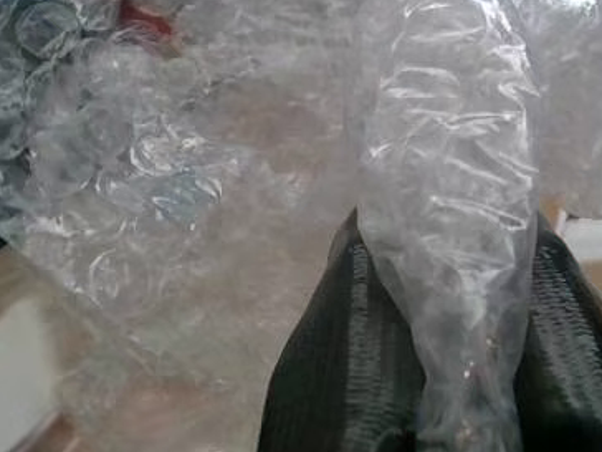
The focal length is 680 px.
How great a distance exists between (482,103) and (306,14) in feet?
0.174

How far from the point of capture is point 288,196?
117mm

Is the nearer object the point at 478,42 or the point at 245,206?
the point at 478,42

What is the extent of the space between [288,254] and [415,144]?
0.171 ft

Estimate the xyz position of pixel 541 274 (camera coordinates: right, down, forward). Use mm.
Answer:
(23, 5, 64)

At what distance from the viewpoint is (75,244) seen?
0.127 meters

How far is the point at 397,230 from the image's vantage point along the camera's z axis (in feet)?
0.216

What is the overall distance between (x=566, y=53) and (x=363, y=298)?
0.185 ft

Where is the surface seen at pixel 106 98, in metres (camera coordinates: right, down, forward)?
(-0.036, -0.024, 0.128)

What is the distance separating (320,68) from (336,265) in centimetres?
5.5

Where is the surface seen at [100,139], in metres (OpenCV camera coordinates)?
(-0.036, -0.016, 0.128)

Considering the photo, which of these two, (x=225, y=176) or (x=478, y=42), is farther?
(x=225, y=176)

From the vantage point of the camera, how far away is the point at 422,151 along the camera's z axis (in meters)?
0.068

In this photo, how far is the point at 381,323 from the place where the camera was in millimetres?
62

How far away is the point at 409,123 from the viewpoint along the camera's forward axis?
0.071m

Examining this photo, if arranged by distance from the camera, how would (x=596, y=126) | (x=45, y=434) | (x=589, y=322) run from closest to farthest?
(x=589, y=322) → (x=596, y=126) → (x=45, y=434)

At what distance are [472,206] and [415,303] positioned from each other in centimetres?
1.1

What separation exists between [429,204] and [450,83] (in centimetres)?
1.6

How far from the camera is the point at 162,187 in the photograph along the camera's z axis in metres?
0.125

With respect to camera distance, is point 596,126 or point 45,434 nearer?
point 596,126

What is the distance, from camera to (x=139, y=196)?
12.6cm

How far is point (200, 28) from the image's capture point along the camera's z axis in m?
0.121

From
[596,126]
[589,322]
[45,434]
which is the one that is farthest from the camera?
[45,434]
